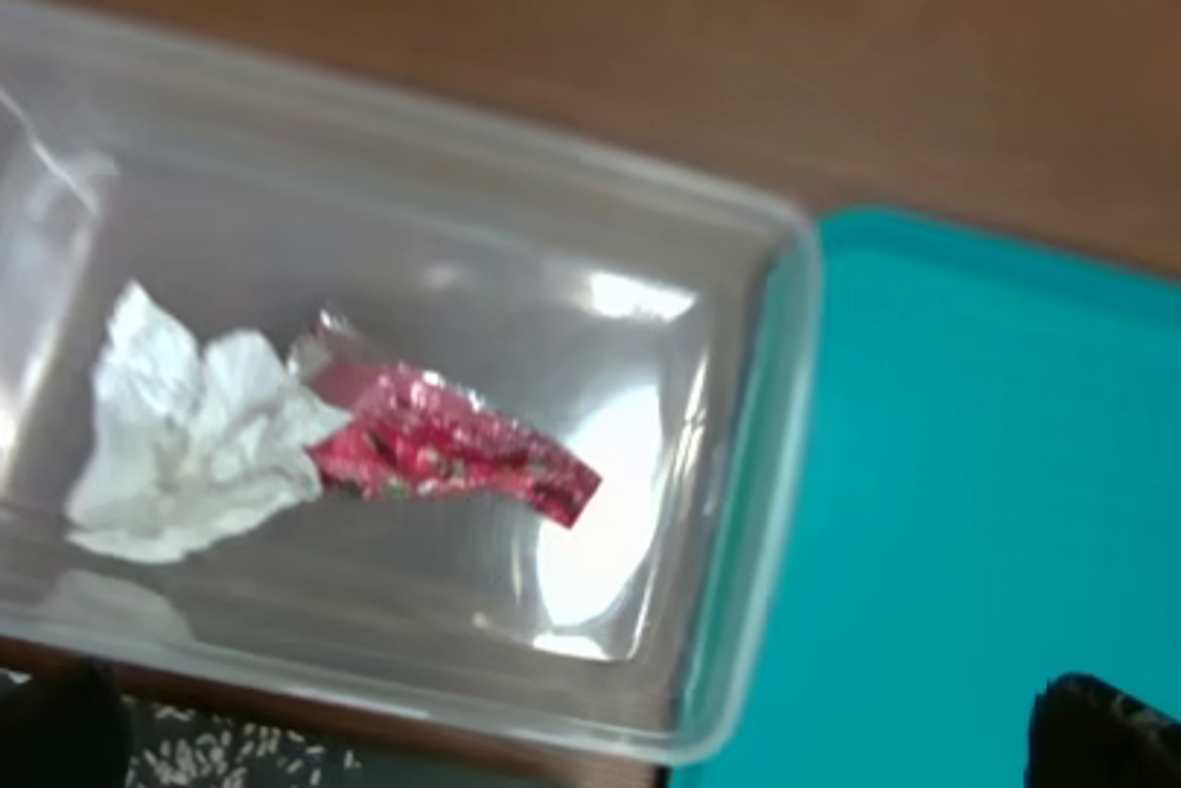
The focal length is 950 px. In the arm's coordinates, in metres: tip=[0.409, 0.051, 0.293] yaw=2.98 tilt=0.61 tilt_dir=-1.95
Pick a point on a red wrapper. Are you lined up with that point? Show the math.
Red wrapper: pixel (427, 445)
Going straight down, the gripper lands at: (471, 556)
Error right in the picture ~ -0.018 m
Error up in the picture ~ 0.044 m
Picture right, in the arm's axes = (cos(yaw), sin(yaw)) = (cos(2.98), sin(2.98)) = (-0.987, 0.161)
Picture up, in the arm's axes = (-sin(yaw), cos(yaw)) = (-0.161, -0.987)
Move = error right * picture right + error up * picture up = -0.018 * (-0.987, 0.161) + 0.044 * (-0.161, -0.987) = (0.011, -0.046) m
Target = tip + move = (0.409, 0.051) + (0.011, -0.046) = (0.420, 0.005) m
Length of the move = sqrt(0.011**2 + (-0.046)**2) = 0.047 m
Lined up (within 0.02 m)? 0.047 >= 0.02, so no
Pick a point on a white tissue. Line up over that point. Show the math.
White tissue: pixel (214, 421)
Going straight down, the gripper lands at: (471, 556)
Error right in the picture ~ -0.094 m
Error up in the picture ~ 0.050 m
Picture right, in the arm's axes = (cos(yaw), sin(yaw)) = (cos(2.98), sin(2.98)) = (-0.987, 0.161)
Picture up, in the arm's axes = (-sin(yaw), cos(yaw)) = (-0.161, -0.987)
Move = error right * picture right + error up * picture up = -0.094 * (-0.987, 0.161) + 0.050 * (-0.161, -0.987) = (0.085, -0.064) m
Target = tip + move = (0.409, 0.051) + (0.085, -0.064) = (0.494, -0.013) m
Length of the move = sqrt(0.085**2 + (-0.064)**2) = 0.106 m
Lined up to begin with (within 0.02 m)? 0.106 >= 0.02, so no
